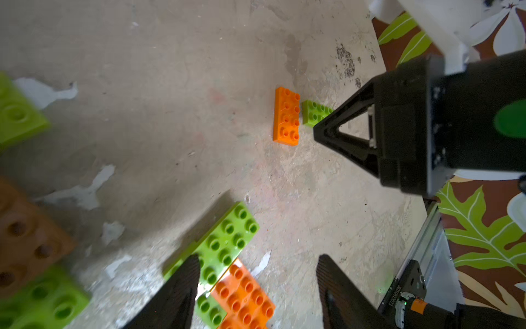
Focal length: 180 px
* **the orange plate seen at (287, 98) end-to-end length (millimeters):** 64
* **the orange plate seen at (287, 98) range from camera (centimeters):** 23
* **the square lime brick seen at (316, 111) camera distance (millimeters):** 255
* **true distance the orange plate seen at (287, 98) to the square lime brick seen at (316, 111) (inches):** 2
